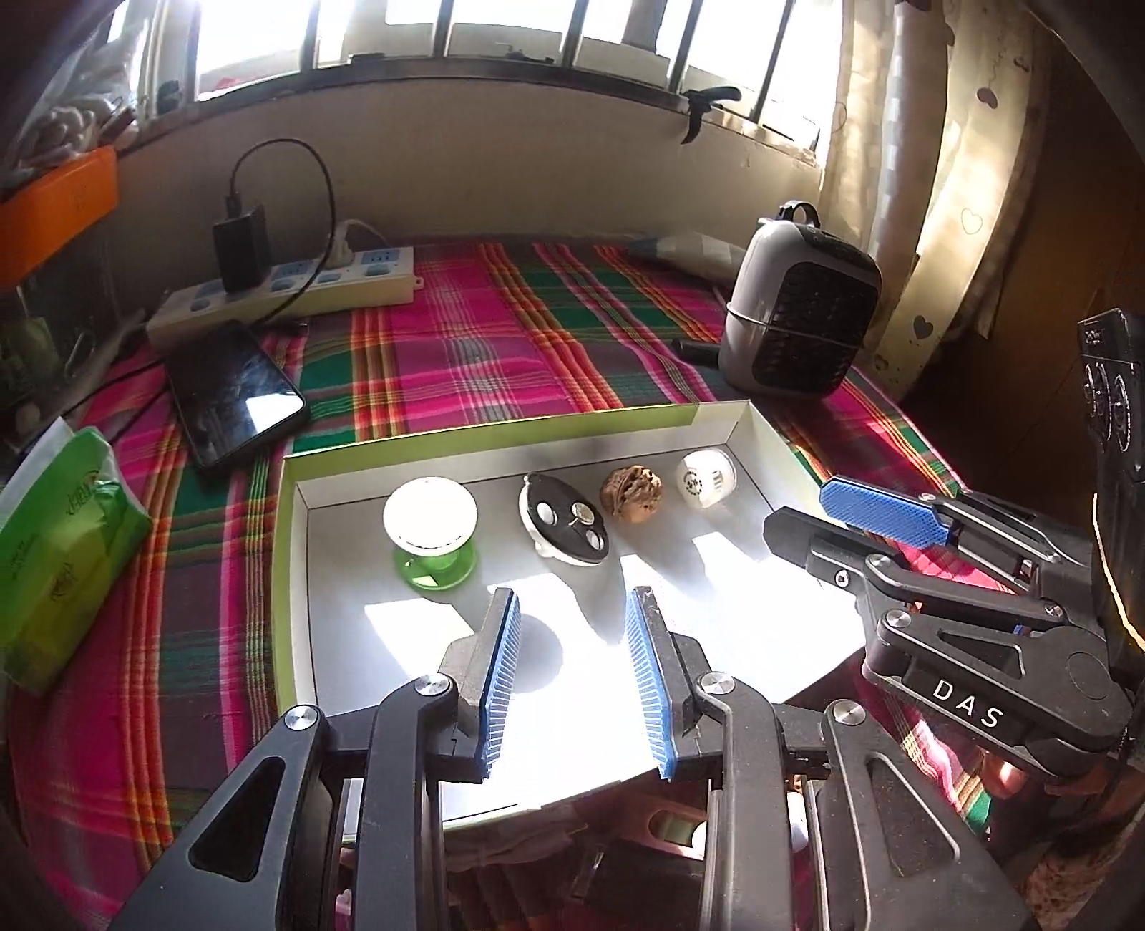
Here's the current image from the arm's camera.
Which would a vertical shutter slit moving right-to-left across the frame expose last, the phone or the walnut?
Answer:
The phone.
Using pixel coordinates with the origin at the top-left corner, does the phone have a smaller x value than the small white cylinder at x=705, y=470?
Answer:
Yes.
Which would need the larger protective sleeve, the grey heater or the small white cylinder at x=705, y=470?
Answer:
The grey heater.
